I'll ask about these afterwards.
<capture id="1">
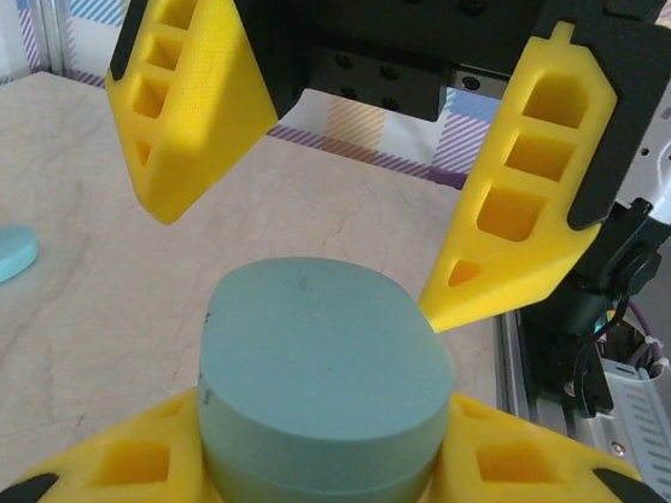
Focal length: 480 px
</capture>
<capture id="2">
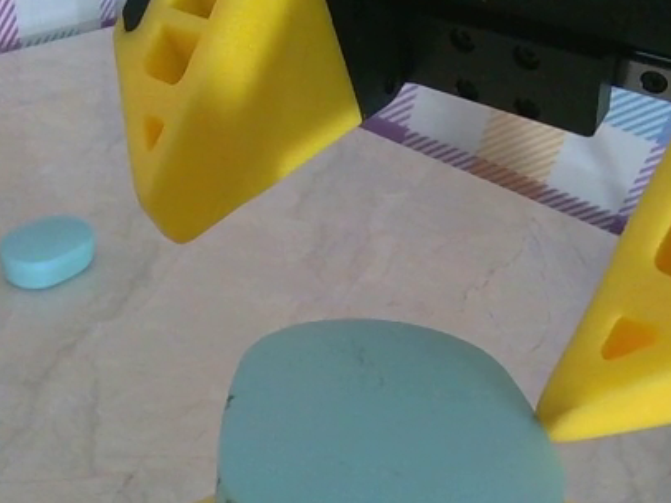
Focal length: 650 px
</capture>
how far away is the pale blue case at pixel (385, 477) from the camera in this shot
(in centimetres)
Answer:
6.7 cm.
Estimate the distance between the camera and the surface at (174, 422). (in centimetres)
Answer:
35.4 cm.
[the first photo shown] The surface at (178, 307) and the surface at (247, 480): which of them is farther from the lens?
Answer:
The surface at (178, 307).
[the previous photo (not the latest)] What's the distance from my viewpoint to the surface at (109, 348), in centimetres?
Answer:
35.0 cm.
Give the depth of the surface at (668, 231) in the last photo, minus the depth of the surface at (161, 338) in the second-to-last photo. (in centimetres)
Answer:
-29.1 cm.
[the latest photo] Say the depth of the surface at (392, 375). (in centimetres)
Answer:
8.3 cm.
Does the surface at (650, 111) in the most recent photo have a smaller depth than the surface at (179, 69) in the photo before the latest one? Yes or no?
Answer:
No.
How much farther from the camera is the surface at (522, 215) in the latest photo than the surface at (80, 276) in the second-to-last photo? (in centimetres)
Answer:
23.5 cm.
